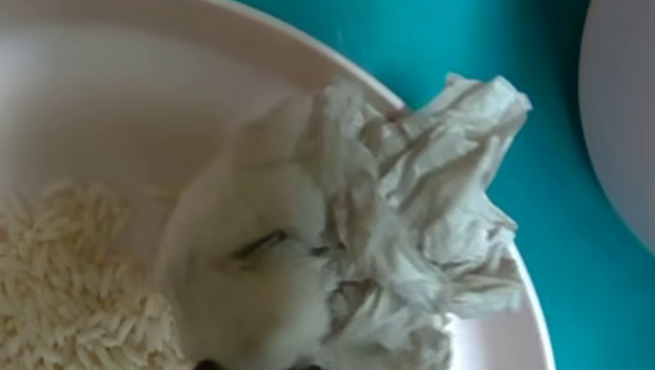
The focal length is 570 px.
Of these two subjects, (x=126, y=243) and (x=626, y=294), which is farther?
(x=626, y=294)

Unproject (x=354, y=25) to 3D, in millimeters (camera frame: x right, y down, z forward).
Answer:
(5, -31, 112)

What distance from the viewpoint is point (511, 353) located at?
11.7 centimetres

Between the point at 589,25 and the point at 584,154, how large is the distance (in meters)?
0.027

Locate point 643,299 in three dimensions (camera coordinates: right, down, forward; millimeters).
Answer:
(69, 25, 133)

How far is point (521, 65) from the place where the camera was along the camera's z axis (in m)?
0.118

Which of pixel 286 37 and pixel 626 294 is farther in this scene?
pixel 626 294

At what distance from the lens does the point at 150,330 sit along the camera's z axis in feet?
0.364

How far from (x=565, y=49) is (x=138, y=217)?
0.092 metres

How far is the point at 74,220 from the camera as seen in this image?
10.9 centimetres

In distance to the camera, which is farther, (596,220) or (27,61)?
(596,220)

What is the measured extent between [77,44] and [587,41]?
95 mm

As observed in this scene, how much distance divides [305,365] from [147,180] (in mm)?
48

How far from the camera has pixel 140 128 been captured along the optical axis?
0.108 m

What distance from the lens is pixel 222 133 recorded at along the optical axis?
11.0 cm

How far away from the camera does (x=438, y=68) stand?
11.6 centimetres

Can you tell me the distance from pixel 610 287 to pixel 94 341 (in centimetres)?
11.1

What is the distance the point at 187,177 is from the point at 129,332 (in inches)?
1.32

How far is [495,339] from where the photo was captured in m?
0.118

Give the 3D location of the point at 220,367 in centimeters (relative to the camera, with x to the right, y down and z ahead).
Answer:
(-1.7, 2.9, 8.8)

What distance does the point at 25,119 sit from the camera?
0.344 feet
